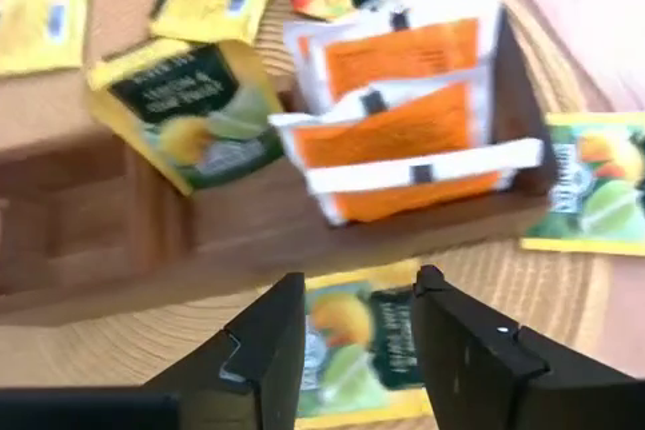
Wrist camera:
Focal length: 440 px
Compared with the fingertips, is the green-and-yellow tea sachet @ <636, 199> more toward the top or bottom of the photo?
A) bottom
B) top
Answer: B) top
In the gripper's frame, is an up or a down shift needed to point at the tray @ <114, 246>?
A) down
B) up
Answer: A) down
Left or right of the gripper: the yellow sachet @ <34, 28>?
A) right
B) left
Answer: B) left
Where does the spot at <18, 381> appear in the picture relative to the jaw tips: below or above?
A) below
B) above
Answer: A) below
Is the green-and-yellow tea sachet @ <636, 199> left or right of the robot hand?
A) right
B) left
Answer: A) right
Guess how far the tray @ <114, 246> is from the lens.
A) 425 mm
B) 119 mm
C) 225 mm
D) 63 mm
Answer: C) 225 mm
